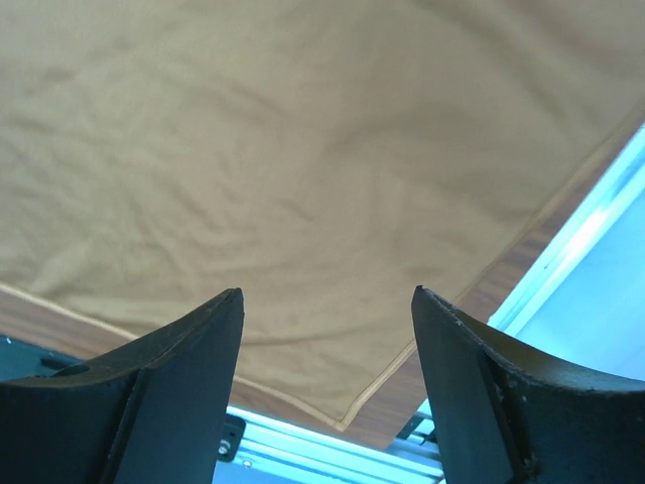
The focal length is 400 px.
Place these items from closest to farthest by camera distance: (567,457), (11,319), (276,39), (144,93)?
1. (567,457)
2. (276,39)
3. (144,93)
4. (11,319)

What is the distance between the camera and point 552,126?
208 mm

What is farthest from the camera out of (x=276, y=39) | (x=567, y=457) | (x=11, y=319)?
(x=11, y=319)

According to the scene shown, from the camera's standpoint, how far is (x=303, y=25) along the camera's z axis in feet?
0.639

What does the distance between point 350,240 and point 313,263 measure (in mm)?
32

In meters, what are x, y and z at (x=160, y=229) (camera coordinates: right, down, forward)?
(-0.117, -0.013, 0.271)

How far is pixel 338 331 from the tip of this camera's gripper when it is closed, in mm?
164

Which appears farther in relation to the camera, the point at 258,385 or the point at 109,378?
the point at 258,385

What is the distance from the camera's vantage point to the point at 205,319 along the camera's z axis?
0.109 metres

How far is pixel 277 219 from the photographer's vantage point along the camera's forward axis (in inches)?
10.12

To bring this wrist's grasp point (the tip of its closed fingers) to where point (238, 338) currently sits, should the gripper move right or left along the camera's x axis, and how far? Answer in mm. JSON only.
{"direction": "left", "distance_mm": 32}

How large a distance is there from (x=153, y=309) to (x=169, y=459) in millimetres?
255

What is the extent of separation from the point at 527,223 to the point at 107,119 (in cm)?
25.9

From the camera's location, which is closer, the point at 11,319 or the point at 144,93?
the point at 144,93

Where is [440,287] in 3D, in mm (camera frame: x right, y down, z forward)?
(76, 27, 273)

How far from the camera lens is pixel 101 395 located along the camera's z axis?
59 millimetres

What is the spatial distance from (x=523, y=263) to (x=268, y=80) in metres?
0.192

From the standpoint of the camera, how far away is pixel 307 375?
0.339 metres

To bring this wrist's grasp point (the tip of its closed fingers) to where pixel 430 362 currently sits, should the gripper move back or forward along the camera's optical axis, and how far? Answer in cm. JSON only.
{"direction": "back", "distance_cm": 2.5}

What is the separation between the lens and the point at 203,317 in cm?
11.1

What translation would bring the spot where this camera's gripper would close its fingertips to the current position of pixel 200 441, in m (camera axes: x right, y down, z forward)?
(-0.032, 0.032, -0.048)

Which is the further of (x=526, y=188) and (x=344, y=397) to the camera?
(x=344, y=397)

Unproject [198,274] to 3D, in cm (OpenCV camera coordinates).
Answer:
(-9.7, 1.9, 29.0)

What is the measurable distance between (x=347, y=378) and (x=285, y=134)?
211 millimetres

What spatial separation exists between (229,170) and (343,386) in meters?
0.207

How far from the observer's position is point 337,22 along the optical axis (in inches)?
7.58

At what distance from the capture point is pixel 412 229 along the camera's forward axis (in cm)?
25.1
